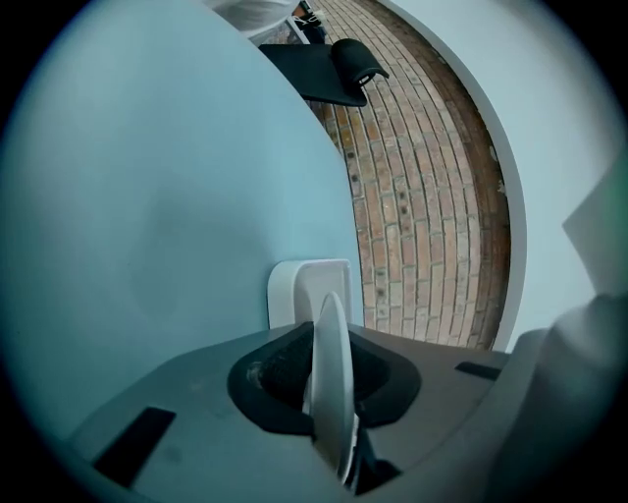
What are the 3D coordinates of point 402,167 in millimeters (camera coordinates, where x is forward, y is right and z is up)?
(515, 353, 342)

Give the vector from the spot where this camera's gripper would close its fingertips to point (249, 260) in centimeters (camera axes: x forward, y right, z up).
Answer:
(0.9, -6.5, 4.5)

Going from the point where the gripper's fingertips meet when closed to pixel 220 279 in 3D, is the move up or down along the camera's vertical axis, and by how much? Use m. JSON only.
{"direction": "up", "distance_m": 0.033}

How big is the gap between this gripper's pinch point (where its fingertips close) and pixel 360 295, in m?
0.56

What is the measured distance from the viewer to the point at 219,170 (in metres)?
0.09

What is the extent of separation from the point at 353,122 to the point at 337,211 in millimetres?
538

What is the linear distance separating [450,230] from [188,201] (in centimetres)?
73.6

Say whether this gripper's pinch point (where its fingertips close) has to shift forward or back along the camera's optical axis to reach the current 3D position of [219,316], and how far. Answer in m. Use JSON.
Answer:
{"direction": "back", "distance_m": 0.023}

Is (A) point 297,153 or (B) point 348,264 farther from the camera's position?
(B) point 348,264

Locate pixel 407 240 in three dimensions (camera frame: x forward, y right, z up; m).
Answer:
(0.548, 0.368, 0.041)

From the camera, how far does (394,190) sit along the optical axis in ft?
1.78

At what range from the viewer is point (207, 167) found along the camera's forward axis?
8.4 centimetres

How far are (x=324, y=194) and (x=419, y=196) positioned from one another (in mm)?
454

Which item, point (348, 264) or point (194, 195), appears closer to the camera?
point (194, 195)

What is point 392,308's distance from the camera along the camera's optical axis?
59.9 centimetres

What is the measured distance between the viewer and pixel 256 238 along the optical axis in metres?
0.13

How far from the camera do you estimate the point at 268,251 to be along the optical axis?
140 mm

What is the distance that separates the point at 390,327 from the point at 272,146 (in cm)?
77.8

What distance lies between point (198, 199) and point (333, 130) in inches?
30.07

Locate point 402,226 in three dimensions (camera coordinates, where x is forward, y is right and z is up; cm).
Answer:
(54.9, 34.7, 9.7)

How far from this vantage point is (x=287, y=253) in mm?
170

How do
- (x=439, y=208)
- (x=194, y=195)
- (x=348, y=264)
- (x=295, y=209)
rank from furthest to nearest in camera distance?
1. (x=439, y=208)
2. (x=348, y=264)
3. (x=295, y=209)
4. (x=194, y=195)

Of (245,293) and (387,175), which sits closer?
(245,293)

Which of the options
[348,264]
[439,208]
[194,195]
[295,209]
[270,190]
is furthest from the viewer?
[439,208]

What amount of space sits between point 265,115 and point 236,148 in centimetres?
8.4

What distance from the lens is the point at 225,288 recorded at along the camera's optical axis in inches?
3.74

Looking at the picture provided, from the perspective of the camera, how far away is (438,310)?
521 millimetres
